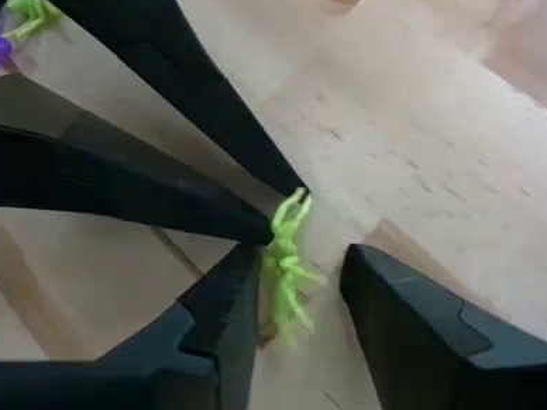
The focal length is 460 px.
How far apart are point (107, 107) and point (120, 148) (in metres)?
0.04

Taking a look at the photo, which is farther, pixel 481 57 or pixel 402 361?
pixel 481 57

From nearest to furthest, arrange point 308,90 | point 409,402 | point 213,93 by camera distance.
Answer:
point 409,402 → point 213,93 → point 308,90

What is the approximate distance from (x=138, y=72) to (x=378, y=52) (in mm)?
62

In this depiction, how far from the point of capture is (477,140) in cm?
10.8

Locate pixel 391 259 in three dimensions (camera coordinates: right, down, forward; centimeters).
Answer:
(2.5, 1.1, 9.6)

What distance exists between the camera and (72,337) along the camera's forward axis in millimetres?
121

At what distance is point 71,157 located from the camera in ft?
0.29

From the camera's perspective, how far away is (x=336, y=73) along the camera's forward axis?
11.9cm

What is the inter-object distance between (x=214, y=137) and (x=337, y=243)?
38mm

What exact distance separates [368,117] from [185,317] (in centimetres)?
7.0

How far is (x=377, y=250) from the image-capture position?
0.338ft

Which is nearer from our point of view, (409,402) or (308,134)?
(409,402)

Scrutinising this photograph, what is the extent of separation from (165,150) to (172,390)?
3.78 inches

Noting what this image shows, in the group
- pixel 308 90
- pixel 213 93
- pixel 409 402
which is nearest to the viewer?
pixel 409 402

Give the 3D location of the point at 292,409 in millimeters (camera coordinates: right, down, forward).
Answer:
(4, 47, 105)

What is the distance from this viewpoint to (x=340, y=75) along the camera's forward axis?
4.66 inches

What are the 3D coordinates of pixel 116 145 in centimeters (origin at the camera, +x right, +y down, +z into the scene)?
(-3.5, -1.3, 10.0)

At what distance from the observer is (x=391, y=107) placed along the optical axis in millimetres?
114

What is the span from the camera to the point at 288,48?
4.85 inches

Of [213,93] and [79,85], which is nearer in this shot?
[213,93]

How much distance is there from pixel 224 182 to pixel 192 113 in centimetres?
2.7

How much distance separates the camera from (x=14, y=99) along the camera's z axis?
96 mm
